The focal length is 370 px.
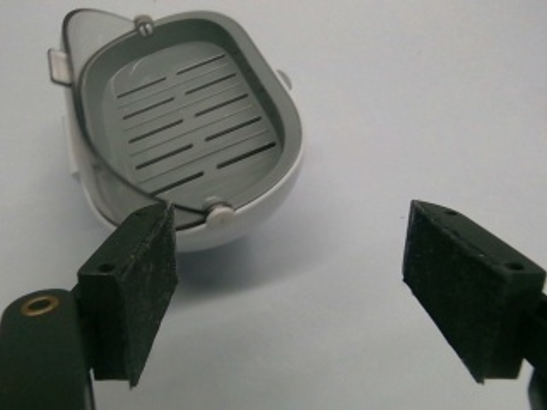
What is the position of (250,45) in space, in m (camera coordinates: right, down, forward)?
(-0.011, -0.073, 0.168)

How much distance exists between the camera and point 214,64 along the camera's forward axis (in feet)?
0.572

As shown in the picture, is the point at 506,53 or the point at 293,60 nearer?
the point at 293,60

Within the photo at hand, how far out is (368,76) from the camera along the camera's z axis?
0.264 meters

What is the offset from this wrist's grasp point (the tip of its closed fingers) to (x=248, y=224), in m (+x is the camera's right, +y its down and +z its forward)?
(-0.012, -0.001, 0.011)

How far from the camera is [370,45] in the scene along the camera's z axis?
289 millimetres

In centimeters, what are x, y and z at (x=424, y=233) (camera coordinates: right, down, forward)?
(3.6, 0.7, 9.2)

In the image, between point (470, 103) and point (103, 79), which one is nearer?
point (103, 79)

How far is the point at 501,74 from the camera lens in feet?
0.943

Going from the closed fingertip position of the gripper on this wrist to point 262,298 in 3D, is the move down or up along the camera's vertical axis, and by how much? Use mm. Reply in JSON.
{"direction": "down", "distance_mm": 31}

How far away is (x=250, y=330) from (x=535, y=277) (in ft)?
0.340

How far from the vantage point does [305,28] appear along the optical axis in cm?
29.2

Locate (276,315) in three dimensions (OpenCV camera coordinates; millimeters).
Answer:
(1, 45, 152)

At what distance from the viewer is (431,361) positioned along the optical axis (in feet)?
0.492

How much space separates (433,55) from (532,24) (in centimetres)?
12.9

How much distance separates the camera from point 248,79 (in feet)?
0.532

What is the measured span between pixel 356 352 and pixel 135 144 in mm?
123

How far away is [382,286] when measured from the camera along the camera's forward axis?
0.167 meters

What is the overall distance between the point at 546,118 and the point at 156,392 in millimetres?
290

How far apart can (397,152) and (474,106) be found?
0.083 meters

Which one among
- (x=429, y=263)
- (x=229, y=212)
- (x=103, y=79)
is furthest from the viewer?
(x=103, y=79)

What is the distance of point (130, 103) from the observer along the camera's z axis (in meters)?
0.166

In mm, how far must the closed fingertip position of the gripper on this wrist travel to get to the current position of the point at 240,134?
53

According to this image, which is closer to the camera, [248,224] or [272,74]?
[248,224]

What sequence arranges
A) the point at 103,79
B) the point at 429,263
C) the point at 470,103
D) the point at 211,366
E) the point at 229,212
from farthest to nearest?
the point at 470,103 → the point at 103,79 → the point at 211,366 → the point at 229,212 → the point at 429,263

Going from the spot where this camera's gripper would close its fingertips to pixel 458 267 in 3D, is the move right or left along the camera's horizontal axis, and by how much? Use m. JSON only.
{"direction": "right", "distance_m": 0.036}

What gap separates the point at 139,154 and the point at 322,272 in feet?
0.307
